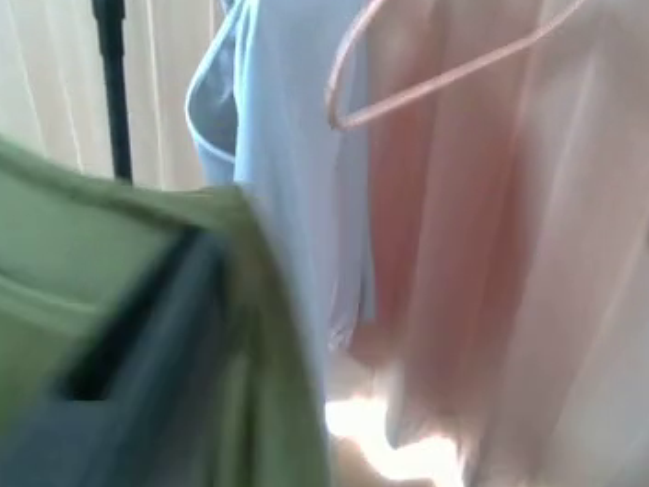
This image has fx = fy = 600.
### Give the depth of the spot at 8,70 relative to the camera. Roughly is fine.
about 132 centimetres

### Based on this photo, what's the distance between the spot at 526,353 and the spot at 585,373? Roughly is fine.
about 9 centimetres

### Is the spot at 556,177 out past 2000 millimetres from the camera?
no

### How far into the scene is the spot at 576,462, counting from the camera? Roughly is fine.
about 88 centimetres

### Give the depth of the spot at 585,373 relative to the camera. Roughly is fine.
about 80 centimetres

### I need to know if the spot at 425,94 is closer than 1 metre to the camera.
yes

